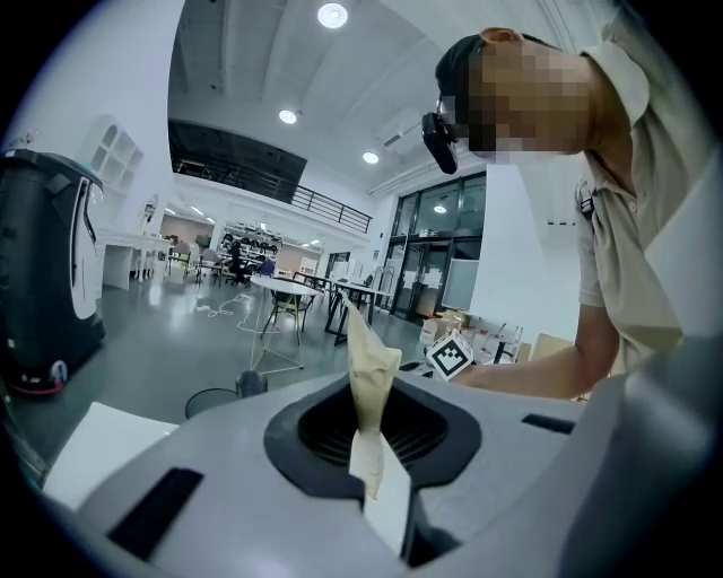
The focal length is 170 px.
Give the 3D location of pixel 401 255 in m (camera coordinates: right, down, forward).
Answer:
(1.388, -1.109, 5.958)

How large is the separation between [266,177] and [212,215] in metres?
2.402

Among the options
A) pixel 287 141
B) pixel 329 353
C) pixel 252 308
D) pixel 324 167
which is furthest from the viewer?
pixel 324 167

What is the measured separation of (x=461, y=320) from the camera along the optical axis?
3.065 meters

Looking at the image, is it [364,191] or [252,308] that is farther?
[364,191]

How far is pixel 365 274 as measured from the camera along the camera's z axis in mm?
7128

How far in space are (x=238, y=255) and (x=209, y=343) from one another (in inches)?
155.33

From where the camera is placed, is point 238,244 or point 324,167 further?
point 324,167

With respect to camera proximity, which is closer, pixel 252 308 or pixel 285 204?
pixel 252 308

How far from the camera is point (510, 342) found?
6.959 feet

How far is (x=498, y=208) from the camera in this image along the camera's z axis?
302.0 cm

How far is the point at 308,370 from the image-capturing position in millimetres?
1329

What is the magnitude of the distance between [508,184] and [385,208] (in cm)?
463.0

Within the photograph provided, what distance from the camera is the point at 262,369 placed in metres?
1.133

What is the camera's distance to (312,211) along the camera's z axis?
579.1 centimetres

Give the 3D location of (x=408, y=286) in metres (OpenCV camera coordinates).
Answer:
(1.479, -0.016, 5.423)

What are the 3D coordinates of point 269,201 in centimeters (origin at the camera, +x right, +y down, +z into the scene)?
(-307.1, -281.4, 488.6)

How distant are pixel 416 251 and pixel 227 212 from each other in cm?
633.3

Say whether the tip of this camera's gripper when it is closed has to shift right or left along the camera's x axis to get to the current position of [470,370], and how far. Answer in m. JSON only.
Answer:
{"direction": "right", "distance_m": 0.196}

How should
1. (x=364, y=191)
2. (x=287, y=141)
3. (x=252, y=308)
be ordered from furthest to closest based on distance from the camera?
1. (x=364, y=191)
2. (x=287, y=141)
3. (x=252, y=308)

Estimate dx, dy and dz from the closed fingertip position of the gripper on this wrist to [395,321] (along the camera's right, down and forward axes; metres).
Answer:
(0.962, 0.957, 4.763)

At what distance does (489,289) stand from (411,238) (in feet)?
10.353

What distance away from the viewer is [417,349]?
109.36 inches

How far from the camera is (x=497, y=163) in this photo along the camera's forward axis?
2.995m

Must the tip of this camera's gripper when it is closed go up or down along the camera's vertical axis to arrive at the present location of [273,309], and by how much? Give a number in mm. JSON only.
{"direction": "down", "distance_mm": 196}

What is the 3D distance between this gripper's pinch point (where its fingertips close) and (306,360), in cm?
160.6

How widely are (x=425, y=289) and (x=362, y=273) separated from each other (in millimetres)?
3116
